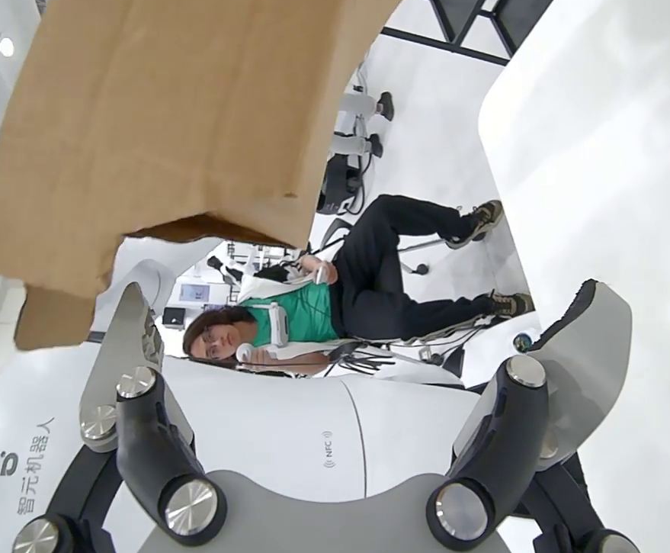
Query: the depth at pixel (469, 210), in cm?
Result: 158.5 cm.
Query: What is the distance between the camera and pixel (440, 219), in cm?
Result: 132.4 cm.
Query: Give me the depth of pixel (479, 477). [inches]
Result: 2.5 in.
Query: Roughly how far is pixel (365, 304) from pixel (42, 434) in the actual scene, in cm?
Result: 99.4 cm.
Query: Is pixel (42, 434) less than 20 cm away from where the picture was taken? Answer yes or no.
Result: No.
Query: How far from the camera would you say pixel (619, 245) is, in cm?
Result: 32.8 cm.
